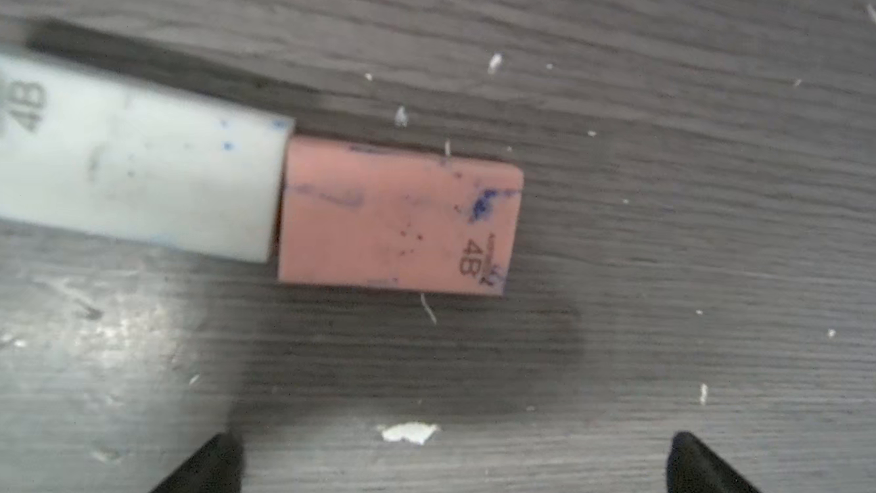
From this camera angle, which side of the white eraser at (127, 154) should you avoid searching to find the pink eraser at (399, 219): right or left?
Answer:
left
To get the white eraser at (127, 154) more centred, should the arm rotate the camera a bit right?
Answer:
no
